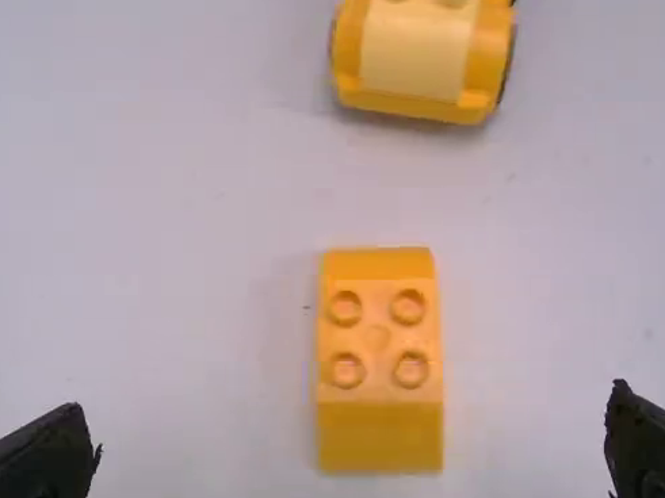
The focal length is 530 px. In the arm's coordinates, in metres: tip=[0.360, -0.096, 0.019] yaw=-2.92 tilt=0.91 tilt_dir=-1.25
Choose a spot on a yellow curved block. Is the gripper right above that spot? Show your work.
Yellow curved block: at (423, 34)
Spot straight below the gripper: (369, 444)
Error right in the image ≈ 0.020 m
Error up in the image ≈ 0.110 m
Image right, in the arm's axes = (cos(yaw), sin(yaw)) = (cos(-2.92), sin(-2.92)) = (-0.976, -0.220)
Image up, in the arm's axes = (-sin(yaw), cos(yaw)) = (0.220, -0.976)
Move = error right × image right + error up × image up = 0.020 × (-0.976, -0.220) + 0.110 × (0.220, -0.976) = (0.005, -0.112) m
Target = tip + move = (0.360, -0.096) + (0.005, -0.112) = (0.365, -0.208) m
Length of the move = √(0.005² + (-0.112)²) = 0.112 m
Lined up (within 0.02 m)? 0.112 ≥ 0.02, so no
